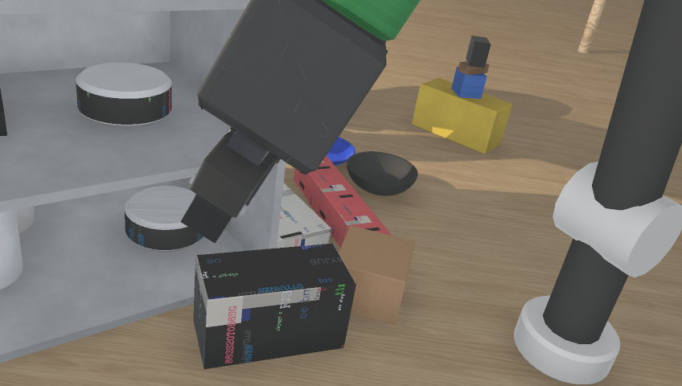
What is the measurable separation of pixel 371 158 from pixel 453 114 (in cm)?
20.9

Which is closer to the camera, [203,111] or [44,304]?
[44,304]

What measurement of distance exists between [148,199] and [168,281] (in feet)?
0.348

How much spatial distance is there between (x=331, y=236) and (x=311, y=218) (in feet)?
0.120

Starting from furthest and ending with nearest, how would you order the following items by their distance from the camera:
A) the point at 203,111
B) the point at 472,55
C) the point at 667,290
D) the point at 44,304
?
the point at 472,55, the point at 667,290, the point at 203,111, the point at 44,304

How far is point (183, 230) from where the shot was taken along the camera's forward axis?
63.1 cm

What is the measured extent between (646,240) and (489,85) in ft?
2.863

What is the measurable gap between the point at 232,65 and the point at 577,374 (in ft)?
1.551

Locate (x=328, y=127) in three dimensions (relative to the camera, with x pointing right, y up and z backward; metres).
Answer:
(-0.004, 0.024, -0.221)

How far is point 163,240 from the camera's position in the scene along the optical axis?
0.627 meters

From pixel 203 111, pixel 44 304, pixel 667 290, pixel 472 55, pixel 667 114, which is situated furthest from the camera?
pixel 472 55

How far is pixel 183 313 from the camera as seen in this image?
22.70 inches

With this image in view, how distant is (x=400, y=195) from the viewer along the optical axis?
835 millimetres

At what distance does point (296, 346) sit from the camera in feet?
1.784

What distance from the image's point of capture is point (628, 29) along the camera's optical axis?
2079 mm

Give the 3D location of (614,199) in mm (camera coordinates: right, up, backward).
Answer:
(220, -5, -495)

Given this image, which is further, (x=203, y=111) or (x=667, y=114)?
(x=203, y=111)

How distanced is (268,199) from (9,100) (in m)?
0.259

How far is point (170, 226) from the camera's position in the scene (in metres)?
0.623

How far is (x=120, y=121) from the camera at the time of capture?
55.4 centimetres

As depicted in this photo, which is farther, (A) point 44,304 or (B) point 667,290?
(B) point 667,290

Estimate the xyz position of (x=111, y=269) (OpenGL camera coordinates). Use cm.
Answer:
(-22.5, -7.5, -60.3)

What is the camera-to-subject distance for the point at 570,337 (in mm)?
565
